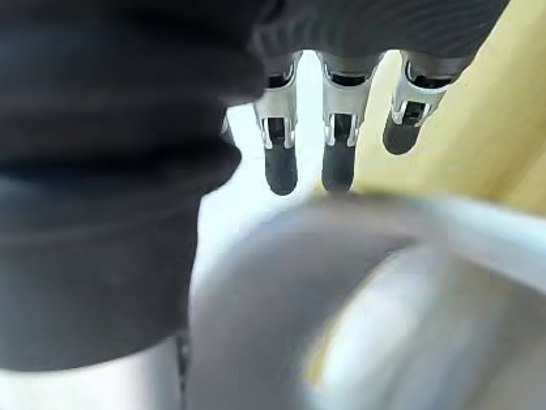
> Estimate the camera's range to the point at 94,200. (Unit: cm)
4.9 cm
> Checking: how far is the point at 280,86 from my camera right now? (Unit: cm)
11.3 cm
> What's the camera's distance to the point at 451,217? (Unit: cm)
11.3 cm
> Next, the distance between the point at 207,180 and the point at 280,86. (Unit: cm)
6.4 cm
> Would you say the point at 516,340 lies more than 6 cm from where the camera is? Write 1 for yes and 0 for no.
1
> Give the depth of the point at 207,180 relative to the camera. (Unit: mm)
58 mm
